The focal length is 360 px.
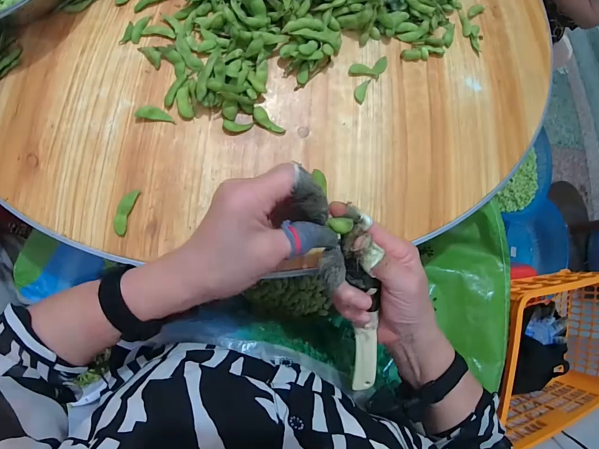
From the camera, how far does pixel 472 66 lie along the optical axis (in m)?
0.428

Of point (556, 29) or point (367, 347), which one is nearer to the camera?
point (367, 347)

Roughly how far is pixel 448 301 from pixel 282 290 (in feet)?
0.847

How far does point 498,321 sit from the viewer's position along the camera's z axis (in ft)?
1.627

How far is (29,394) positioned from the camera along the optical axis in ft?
0.598

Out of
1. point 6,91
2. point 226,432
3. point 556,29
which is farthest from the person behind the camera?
point 556,29

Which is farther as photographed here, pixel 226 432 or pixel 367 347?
pixel 367 347

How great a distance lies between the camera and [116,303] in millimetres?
255

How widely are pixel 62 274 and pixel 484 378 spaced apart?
0.647 meters

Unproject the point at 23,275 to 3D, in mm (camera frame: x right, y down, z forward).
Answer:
(-406, 85, 418)

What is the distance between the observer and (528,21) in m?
0.471

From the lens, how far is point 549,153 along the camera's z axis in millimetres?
875

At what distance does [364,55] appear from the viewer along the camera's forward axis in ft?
1.290

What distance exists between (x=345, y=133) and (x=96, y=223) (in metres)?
0.278

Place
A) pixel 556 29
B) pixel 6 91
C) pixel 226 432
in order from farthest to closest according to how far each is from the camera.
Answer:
1. pixel 556 29
2. pixel 6 91
3. pixel 226 432

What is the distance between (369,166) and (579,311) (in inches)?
29.83

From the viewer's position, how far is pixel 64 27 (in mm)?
325

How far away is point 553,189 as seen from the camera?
1.279 meters

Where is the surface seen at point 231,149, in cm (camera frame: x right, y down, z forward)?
(-6.8, -7.6, 35.3)

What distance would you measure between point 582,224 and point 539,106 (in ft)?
3.658

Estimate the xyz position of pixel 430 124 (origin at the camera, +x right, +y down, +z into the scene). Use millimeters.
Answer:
(161, -118, 405)

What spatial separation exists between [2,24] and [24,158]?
0.635 feet
